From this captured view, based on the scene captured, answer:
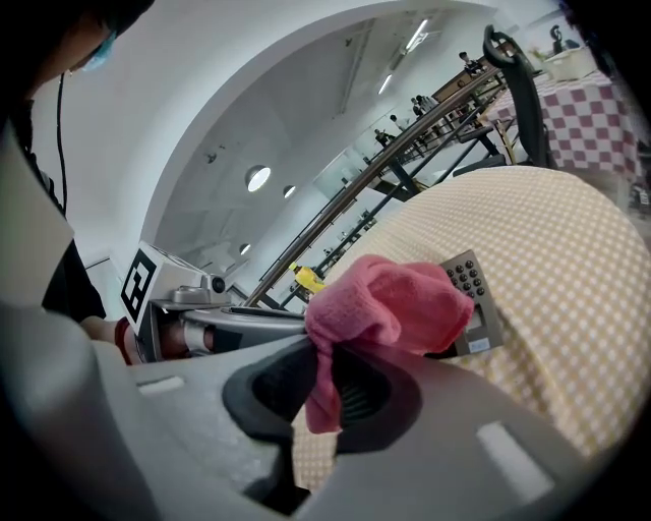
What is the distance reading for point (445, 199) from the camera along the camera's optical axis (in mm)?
466

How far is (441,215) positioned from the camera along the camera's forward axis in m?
0.433

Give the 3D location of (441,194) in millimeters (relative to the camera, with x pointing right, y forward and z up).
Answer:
(464, 504, 251)

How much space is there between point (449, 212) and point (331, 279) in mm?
632

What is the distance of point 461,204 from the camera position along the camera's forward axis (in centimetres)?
38.3

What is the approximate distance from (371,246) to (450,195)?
0.398 metres

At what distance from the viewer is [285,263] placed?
3.996ft

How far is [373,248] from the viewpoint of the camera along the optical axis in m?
0.690

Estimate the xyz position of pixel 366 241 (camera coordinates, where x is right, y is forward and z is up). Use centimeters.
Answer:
(21.7, 80.3, 8.5)

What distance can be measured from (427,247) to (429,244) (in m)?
0.013

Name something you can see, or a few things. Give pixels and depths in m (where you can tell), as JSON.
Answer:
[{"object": "pink cloth", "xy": [392, 301]}, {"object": "yellow bottle", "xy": [308, 279], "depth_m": 0.655}]

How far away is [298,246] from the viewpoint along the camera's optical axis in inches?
46.30

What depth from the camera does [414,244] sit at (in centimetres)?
46.5

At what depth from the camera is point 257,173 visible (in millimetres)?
2454
